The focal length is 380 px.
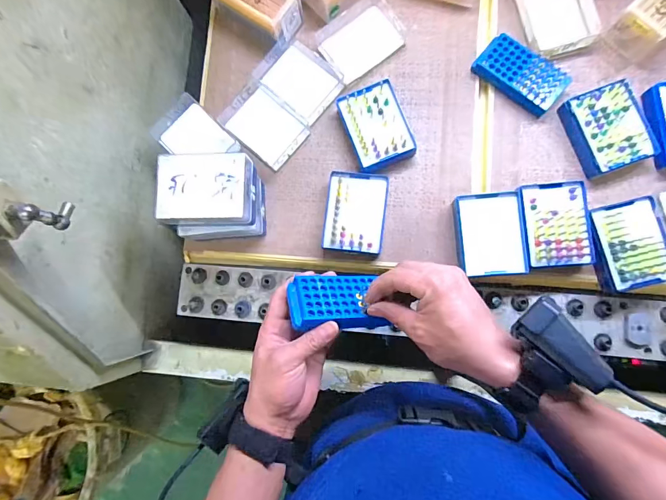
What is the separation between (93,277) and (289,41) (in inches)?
16.77

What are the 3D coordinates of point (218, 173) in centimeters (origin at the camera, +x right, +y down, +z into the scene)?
(-13.5, -9.0, 44.3)

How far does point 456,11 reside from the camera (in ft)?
1.772

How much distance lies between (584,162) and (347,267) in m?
0.339

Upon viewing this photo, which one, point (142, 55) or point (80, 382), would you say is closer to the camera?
point (80, 382)

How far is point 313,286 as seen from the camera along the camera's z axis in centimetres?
40.5

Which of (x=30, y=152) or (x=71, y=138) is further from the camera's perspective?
(x=71, y=138)

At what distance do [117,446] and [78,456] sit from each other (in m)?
0.134

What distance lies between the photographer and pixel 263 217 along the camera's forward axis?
0.525 m

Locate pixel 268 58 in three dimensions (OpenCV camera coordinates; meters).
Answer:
(-0.092, -0.276, 0.544)

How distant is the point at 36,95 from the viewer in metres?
0.399

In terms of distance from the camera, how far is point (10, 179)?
0.374 m

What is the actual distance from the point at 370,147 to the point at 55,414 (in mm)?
1124

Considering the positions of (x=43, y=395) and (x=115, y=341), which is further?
(x=43, y=395)

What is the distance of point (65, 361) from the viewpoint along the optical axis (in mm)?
460

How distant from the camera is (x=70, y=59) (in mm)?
435

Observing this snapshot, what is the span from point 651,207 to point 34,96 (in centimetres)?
71.6

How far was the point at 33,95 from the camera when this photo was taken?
0.394 meters

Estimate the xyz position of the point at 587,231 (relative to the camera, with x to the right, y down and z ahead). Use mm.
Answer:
(312, -22, 461)

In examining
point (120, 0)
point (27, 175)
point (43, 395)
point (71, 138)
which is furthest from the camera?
point (43, 395)

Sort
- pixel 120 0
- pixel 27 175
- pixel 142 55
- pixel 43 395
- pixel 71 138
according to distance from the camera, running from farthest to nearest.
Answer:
pixel 43 395
pixel 142 55
pixel 120 0
pixel 71 138
pixel 27 175

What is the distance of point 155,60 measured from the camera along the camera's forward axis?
59.8cm

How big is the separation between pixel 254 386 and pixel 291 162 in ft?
1.015
